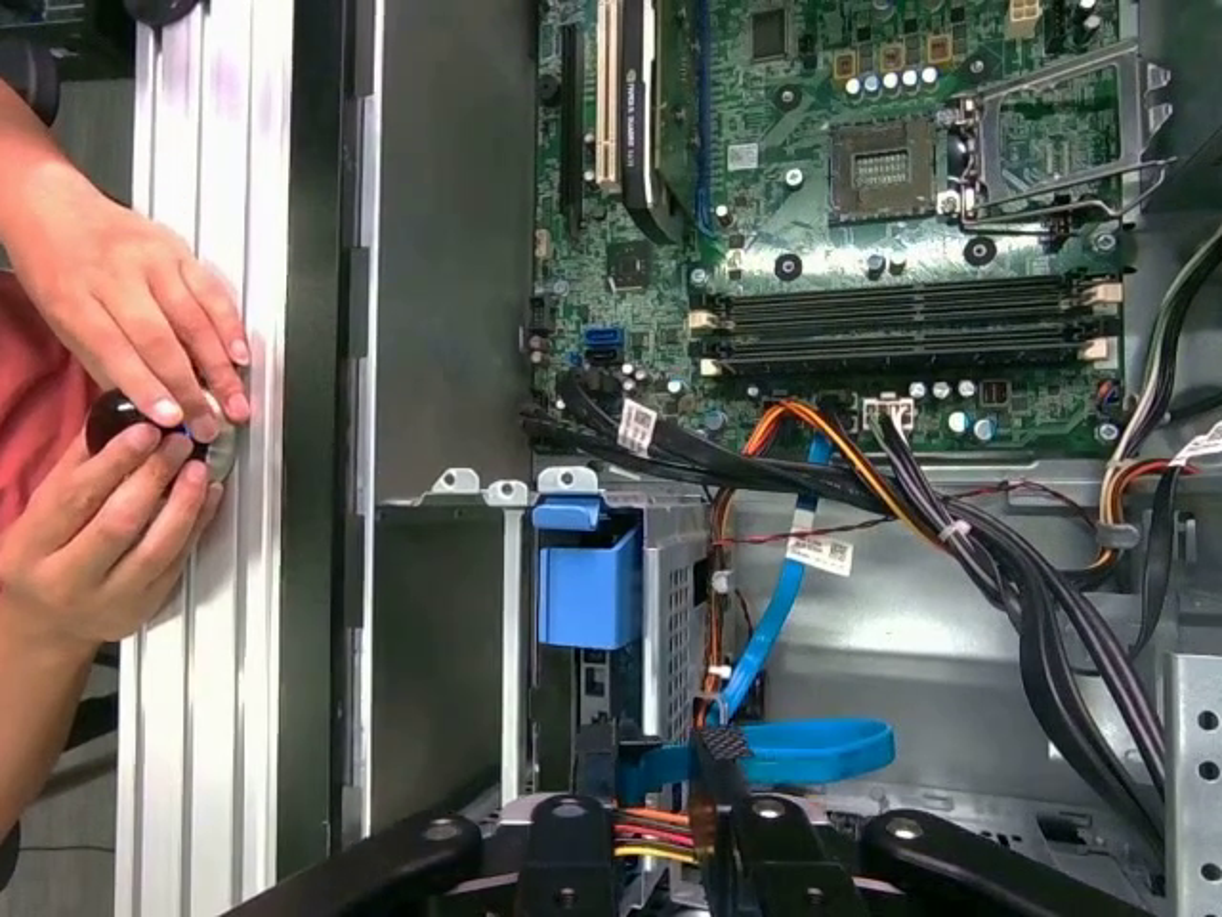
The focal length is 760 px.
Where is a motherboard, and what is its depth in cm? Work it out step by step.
Pixel: (846, 205)
Opposite edges: (537, 221), (1123, 230)
Size in the image = √((1123 - 537)² + (230 - 221)²) = 586 px
True size ≈ 24.6 cm
Distance = focal length × true size / size in the image = 760 × 24.6 / 586 = 31.9 cm
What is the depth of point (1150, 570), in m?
0.223
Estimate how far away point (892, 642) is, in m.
0.327
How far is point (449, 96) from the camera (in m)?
0.276
